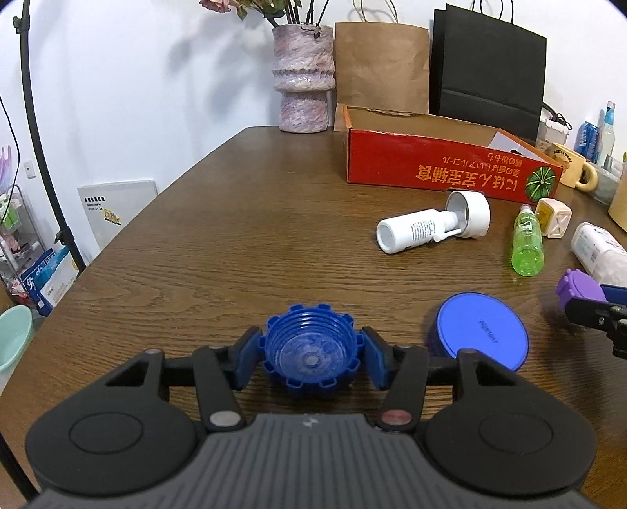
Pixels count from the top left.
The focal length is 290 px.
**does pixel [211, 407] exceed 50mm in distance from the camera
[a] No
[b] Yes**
[b]

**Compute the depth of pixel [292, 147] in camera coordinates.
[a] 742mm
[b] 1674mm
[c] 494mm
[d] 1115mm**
[c]

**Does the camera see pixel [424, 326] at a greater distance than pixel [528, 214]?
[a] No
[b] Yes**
[a]

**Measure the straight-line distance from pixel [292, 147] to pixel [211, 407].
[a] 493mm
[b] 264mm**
[a]

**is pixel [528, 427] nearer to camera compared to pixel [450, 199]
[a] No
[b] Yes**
[b]

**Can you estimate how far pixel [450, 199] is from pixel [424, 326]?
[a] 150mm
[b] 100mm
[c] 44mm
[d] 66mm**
[a]

